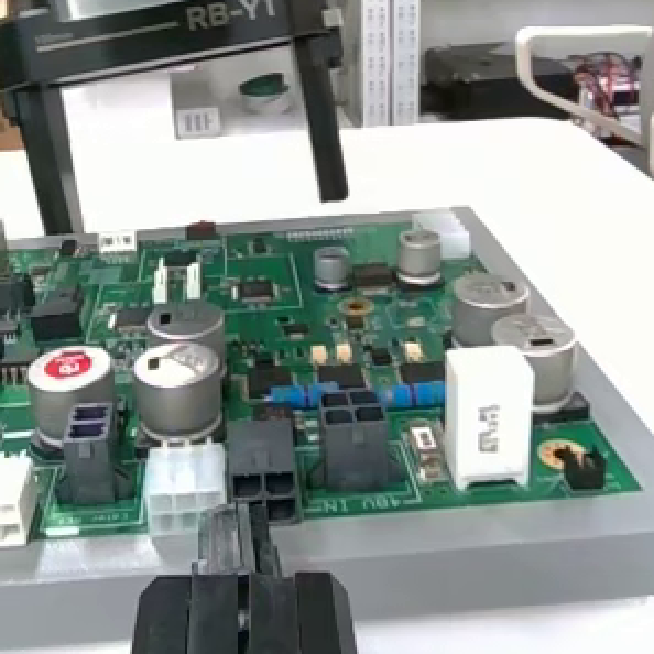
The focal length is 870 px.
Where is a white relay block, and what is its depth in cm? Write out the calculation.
Position in the image: (487, 401)
Edges: (489, 346), (489, 481)
Span in pixels = 481 - 346 = 135 px
True span ≈ 2.6 cm
Depth = focal length · true span / span in pixels = 870 · 2.6 / 135 = 16.8 cm
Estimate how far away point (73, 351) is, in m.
0.192
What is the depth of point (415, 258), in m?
0.243
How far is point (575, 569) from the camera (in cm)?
15.6
